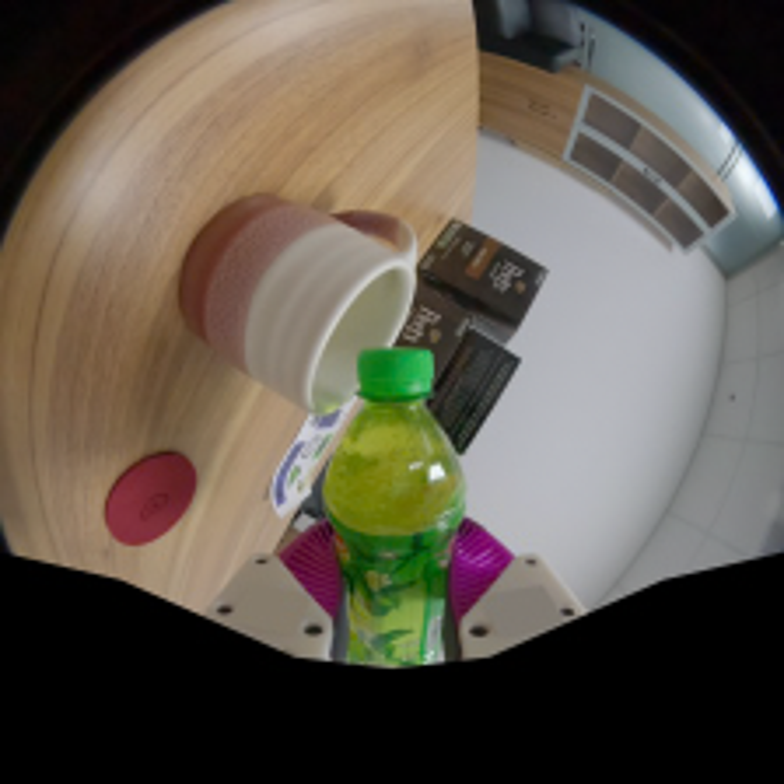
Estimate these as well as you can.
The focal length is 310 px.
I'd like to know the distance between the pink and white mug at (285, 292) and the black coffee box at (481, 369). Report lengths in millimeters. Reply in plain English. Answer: distance from the pink and white mug at (285, 292) to the black coffee box at (481, 369) is roughly 272 millimetres
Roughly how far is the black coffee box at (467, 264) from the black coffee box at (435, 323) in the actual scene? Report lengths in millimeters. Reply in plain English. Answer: Measured in 3D, the distance from the black coffee box at (467, 264) to the black coffee box at (435, 323) is 90 millimetres.
